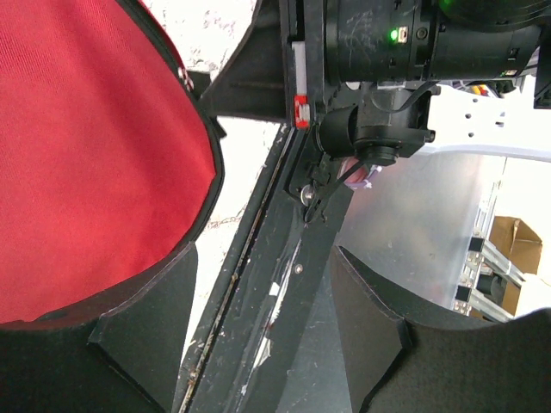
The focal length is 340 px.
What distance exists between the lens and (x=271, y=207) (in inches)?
16.43

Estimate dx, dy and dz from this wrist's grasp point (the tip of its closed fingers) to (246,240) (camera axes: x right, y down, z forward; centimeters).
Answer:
(-3.1, 1.7, 25.2)

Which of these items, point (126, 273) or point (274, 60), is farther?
point (126, 273)

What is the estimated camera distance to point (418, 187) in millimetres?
601

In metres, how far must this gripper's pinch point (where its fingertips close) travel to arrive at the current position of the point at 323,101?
0.104

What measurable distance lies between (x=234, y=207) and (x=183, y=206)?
0.422 ft

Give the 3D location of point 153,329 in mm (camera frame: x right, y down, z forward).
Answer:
(-36, 34, 96)

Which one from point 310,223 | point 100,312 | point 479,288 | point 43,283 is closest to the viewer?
point 100,312

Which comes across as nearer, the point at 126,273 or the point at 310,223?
the point at 126,273

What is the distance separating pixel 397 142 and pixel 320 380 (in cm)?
34.9

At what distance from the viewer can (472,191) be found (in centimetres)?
71.8

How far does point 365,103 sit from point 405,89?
1.62 inches

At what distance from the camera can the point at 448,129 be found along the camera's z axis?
13.04 inches

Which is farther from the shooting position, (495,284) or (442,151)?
(495,284)

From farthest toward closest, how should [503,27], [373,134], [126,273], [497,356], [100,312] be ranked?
[373,134], [126,273], [503,27], [100,312], [497,356]

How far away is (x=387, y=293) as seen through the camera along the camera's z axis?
0.295ft

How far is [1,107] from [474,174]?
0.788 m

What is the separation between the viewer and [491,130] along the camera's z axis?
325mm

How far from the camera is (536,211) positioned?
6.134 feet

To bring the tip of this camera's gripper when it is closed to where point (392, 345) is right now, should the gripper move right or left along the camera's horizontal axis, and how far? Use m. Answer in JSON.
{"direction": "right", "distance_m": 0.031}

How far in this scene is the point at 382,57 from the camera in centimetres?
18.8

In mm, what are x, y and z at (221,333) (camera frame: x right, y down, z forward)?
(-65, 141, 388)

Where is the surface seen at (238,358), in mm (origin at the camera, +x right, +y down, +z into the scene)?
(-48, 176, 401)

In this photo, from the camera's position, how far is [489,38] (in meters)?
0.168

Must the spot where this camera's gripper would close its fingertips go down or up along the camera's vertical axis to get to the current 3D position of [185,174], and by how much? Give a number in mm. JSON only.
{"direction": "up", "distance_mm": 46}

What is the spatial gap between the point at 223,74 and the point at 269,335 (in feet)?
1.035

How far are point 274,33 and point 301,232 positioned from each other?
0.278 meters
